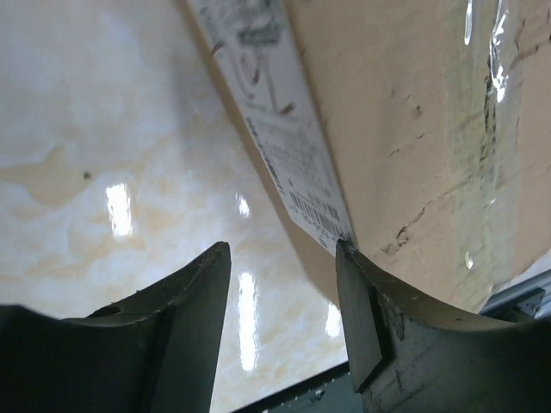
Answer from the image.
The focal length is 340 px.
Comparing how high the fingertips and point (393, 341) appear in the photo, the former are higher.
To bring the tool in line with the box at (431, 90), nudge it right.
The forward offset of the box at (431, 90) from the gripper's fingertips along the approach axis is 3.3 centimeters.
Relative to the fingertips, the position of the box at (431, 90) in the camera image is higher.
